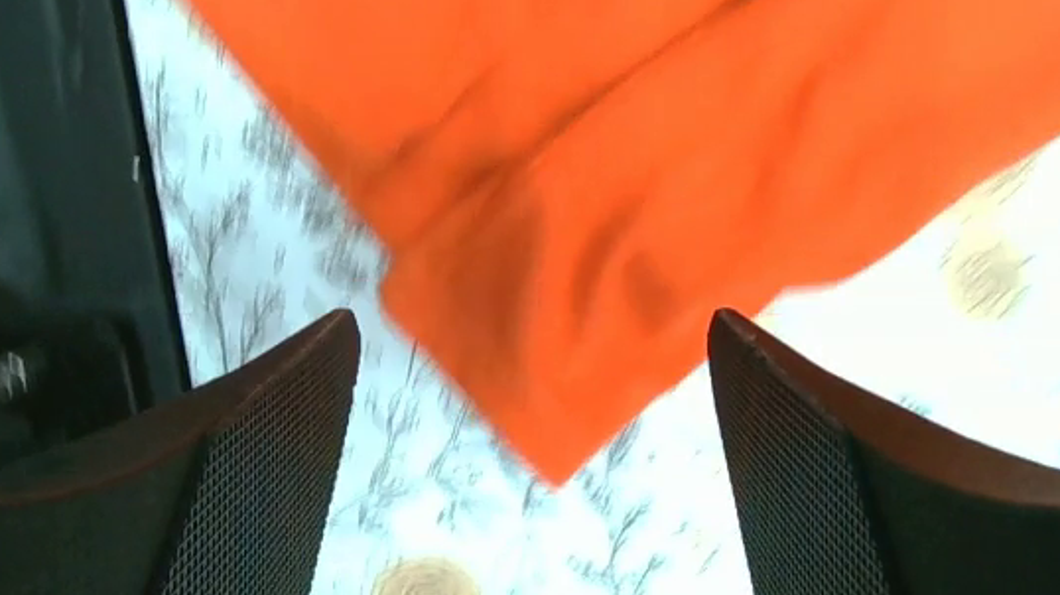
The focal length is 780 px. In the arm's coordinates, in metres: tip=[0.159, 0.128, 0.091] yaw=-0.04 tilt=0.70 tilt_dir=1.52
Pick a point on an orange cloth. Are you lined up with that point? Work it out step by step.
Orange cloth: pixel (645, 32)
Spot straight below the gripper: (532, 256)
Gap right in the image ≈ 0.031 m
Gap up in the image ≈ 0.060 m
Image right, in the arm's axes = (cos(yaw), sin(yaw)) = (cos(-0.04), sin(-0.04)) = (0.999, -0.040)
Image up, in the arm's axes = (-sin(yaw), cos(yaw)) = (0.040, 0.999)
Move = gap right · image right + gap up · image up = 0.031 · (0.999, -0.040) + 0.060 · (0.040, 0.999) = (0.033, 0.059) m
Goal = tip + move = (0.159, 0.128) + (0.033, 0.059) = (0.192, 0.187) m
Distance to move = √(0.033² + 0.059²) = 0.068 m
Lined up (within 0.02 m)? 0.068 ≥ 0.02, so no
